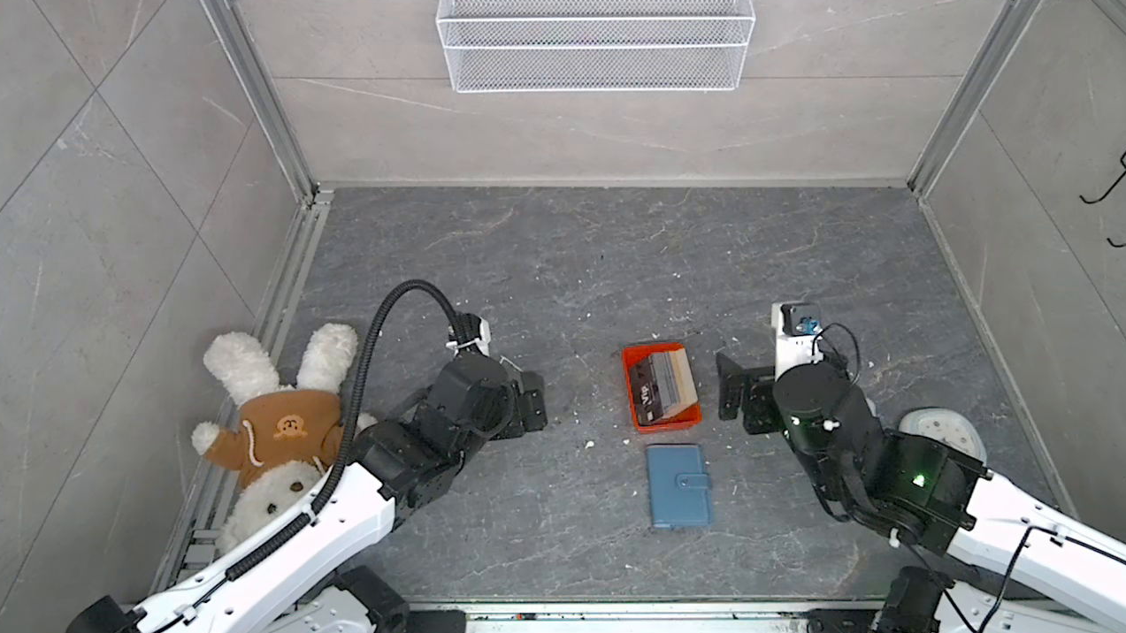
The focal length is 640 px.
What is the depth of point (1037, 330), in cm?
98.0
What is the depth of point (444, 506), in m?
0.86
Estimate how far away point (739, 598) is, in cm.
78.9
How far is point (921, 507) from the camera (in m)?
0.51
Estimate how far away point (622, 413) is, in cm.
94.1
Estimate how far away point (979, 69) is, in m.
1.06
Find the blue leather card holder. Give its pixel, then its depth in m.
(682, 491), 0.855 m
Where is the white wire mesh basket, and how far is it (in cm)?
(485, 37), 90.7 cm
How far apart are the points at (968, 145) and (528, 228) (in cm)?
81.2
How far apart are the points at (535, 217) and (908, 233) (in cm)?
67.9
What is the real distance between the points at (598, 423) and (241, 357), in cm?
50.3
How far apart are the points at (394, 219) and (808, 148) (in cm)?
78.3
